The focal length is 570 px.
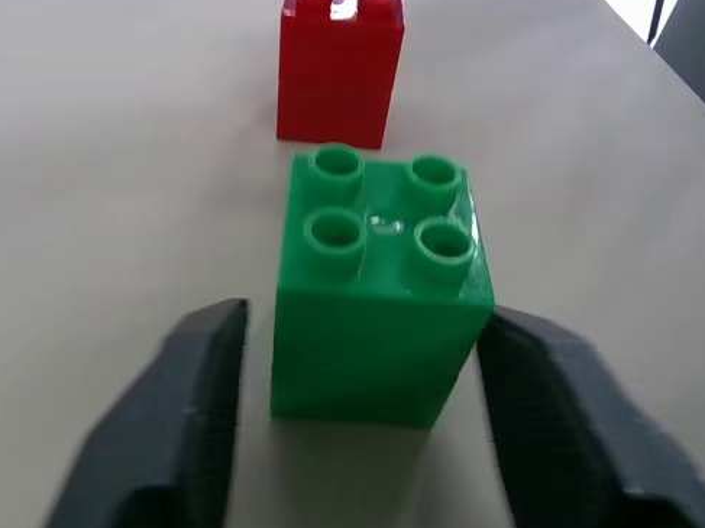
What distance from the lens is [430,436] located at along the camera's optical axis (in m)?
0.101

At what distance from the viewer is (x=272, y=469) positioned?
0.094m

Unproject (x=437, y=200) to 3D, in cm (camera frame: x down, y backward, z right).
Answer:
(-1.1, -9.6, 1.4)

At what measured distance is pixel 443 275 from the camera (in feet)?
0.276

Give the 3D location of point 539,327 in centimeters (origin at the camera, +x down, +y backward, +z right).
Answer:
(1.0, -8.9, 2.9)

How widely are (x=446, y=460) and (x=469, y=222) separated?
0.135 feet

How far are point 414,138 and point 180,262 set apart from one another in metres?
0.082

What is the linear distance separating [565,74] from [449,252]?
5.64 inches

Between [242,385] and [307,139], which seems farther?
[307,139]

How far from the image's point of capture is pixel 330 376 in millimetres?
98

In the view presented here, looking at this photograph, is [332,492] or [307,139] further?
[307,139]

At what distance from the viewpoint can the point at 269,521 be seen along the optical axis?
0.089 metres

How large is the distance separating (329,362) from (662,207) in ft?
0.367

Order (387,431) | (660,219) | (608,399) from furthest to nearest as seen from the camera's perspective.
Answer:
(660,219)
(387,431)
(608,399)

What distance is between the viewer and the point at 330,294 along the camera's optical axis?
0.083 meters

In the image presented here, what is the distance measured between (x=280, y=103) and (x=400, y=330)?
0.095m

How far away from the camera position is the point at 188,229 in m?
0.134

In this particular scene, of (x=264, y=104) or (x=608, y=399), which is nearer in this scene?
(x=608, y=399)

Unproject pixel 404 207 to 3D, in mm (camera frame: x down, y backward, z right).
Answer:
(-10, -99, 9)

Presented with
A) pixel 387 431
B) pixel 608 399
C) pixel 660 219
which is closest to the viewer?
pixel 608 399

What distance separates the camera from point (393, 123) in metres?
0.176

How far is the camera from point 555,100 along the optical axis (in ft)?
0.628

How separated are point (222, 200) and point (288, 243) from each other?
0.061 m
